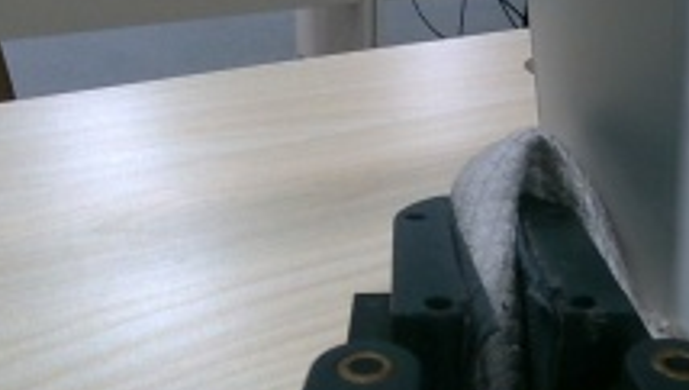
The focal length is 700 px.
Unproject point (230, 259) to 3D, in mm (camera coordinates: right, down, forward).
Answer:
(-47, 27, 301)

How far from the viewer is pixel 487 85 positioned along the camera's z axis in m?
0.462

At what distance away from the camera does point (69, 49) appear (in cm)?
239.9

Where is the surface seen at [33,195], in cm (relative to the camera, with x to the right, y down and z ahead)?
(-14.6, 0.0, 35.1)

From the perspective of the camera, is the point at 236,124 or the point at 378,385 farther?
the point at 236,124

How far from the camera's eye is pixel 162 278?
291 millimetres

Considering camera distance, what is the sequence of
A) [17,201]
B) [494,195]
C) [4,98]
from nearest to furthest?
[494,195]
[17,201]
[4,98]

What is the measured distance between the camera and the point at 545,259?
86 mm

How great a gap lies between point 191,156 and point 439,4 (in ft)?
6.520

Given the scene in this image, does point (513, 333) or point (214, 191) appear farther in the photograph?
point (214, 191)

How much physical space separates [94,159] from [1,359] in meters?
0.146

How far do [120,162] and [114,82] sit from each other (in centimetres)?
190.8

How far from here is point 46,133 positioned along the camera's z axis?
40.8 cm

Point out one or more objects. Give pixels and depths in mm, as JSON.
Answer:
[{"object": "grey cloth", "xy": [490, 240], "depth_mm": 95}]

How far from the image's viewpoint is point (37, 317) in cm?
27.3

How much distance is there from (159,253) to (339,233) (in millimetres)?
77

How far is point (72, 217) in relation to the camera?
0.333 meters

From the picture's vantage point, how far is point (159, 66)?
7.537 feet
